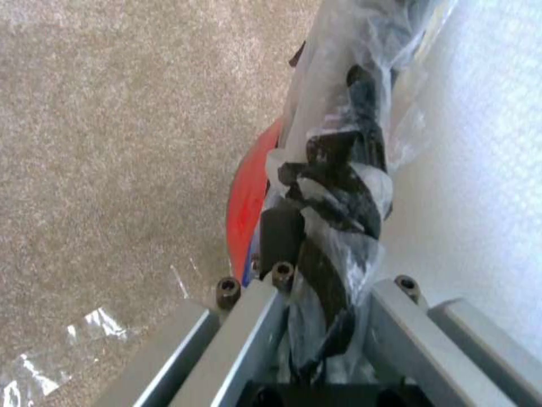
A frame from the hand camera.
farther from viewpoint point column 224, row 86 vs point column 97, row 358 = point column 224, row 86
point-to-point distance point column 140, row 17–point column 135, row 57 = 0.055 m
camera distance point column 140, row 17 minus point column 81, row 169 = 0.077 m
point column 135, row 57 observed depth = 0.416 m
depth to point column 210, row 174 = 0.415 m
point column 19, row 115 depth value = 0.345 m
3D dist point column 81, row 169 to point column 224, row 86 = 0.229 m
